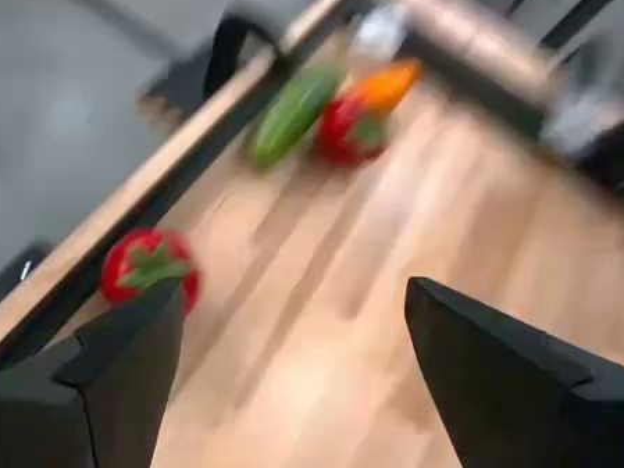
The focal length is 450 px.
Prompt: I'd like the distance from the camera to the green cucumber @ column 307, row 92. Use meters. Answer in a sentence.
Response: In this image, the depth of the green cucumber @ column 307, row 92 is roughly 0.432 m.

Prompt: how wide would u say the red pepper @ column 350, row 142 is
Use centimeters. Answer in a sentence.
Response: The red pepper @ column 350, row 142 has a width of 6.4 cm.

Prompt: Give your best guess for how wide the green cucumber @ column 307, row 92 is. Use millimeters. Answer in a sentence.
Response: Edge to edge, the green cucumber @ column 307, row 92 spans 41 mm.

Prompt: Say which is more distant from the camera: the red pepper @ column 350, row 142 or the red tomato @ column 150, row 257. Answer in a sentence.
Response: Seen from the camera, of the red pepper @ column 350, row 142 and the red tomato @ column 150, row 257 the further one is the red pepper.

